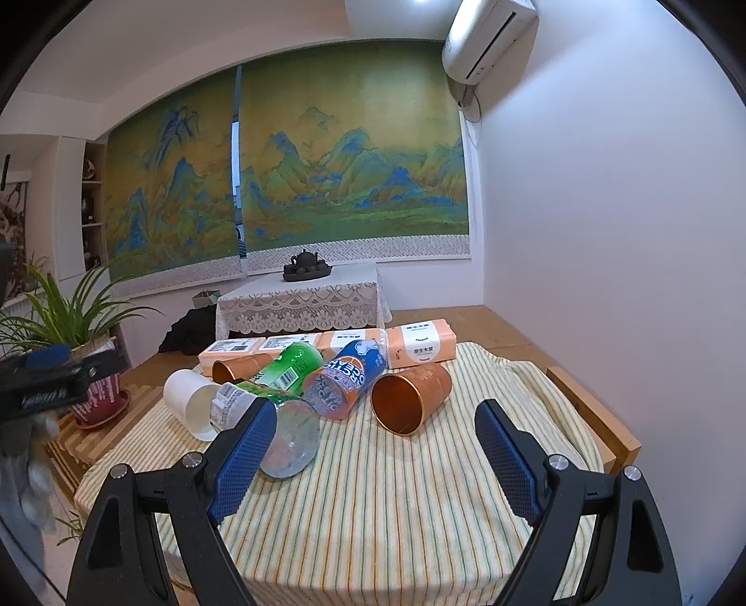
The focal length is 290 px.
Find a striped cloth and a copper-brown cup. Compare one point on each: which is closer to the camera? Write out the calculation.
Striped cloth: pixel (387, 520), depth: about 19.7 cm
Copper-brown cup: pixel (402, 398), depth: about 33.3 cm
Compare the depths: 19.7 < 33.3
Closer: striped cloth
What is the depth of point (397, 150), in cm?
155.1
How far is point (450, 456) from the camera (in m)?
0.265
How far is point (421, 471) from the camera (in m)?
0.251
